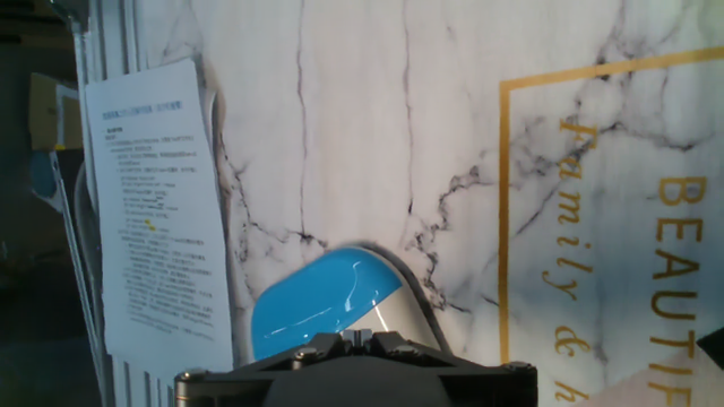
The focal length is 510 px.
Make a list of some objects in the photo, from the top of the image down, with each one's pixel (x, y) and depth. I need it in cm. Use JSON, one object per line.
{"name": "cardboard box", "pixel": [54, 122], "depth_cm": 154.4}
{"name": "blue and white case", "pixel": [352, 287], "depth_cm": 32.6}
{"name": "white printed paper", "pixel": [165, 294], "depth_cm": 49.3}

